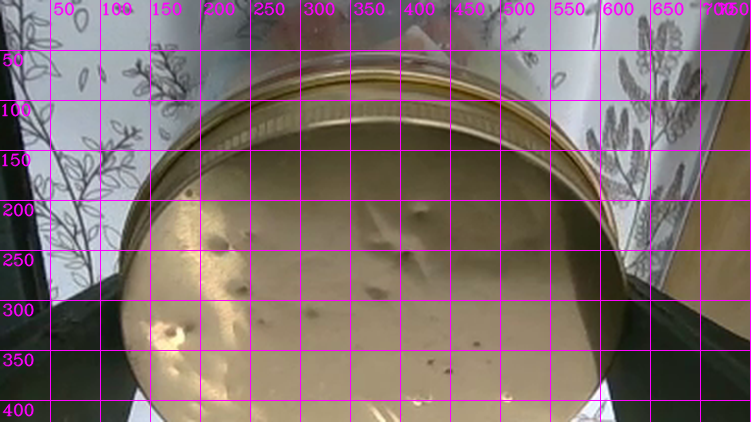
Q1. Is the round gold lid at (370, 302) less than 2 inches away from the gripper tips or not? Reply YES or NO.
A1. YES

